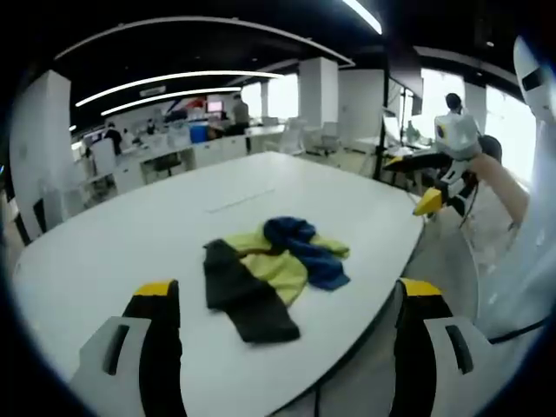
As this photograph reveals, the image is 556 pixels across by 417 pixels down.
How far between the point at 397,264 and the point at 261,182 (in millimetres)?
648

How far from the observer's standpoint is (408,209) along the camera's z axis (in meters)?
0.601

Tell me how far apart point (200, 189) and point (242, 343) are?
27.95 inches

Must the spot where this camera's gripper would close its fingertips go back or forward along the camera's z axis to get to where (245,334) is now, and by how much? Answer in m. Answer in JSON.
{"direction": "forward", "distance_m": 0.107}

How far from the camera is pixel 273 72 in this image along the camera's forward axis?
4.855 m

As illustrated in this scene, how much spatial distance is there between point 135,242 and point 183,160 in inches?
106.84

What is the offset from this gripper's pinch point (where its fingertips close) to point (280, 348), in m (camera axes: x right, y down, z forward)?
(-0.006, 0.179, 0.101)

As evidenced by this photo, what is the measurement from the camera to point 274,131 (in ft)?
10.137

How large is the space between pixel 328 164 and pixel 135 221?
3559 millimetres

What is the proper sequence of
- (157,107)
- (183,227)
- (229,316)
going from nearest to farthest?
(229,316)
(183,227)
(157,107)

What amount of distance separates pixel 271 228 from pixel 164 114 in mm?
6594

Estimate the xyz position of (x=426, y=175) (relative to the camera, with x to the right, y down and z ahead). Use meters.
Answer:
(1.852, -0.377, 1.871)

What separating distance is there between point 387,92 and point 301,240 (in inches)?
37.78

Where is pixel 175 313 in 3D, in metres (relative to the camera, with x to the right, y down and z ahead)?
(-0.061, 0.060, 0.075)

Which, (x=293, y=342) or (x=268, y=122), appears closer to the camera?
(x=293, y=342)

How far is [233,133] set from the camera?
2594 mm

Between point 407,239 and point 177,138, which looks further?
point 177,138

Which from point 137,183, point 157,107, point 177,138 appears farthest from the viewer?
point 157,107

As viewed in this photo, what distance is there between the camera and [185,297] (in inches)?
11.85

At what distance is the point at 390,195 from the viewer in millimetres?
713

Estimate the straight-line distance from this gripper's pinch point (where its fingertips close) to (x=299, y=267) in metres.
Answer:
0.257

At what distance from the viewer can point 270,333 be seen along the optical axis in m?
0.236

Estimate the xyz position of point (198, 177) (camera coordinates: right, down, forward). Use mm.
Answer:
(-486, -146, 944)

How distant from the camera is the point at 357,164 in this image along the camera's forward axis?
12.278 feet

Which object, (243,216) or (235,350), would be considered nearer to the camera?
(235,350)

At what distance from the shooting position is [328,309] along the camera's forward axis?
0.290m

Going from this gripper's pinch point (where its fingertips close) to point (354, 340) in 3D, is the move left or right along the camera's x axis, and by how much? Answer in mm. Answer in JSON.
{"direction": "right", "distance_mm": 118}
